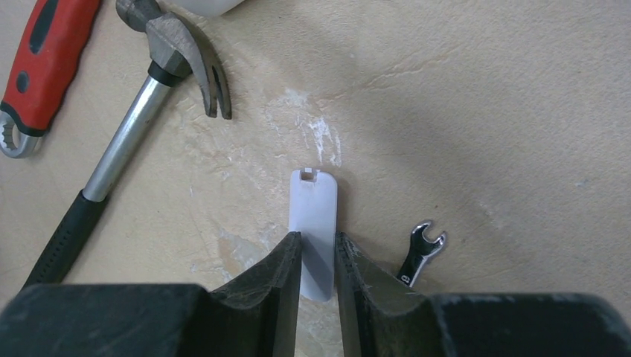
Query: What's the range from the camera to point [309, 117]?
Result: 15.3 cm
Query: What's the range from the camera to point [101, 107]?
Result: 19.8 cm
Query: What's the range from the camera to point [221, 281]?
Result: 17.8 cm
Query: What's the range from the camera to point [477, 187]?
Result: 13.1 cm
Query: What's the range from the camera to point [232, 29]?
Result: 16.3 cm
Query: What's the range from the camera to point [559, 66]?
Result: 11.8 cm
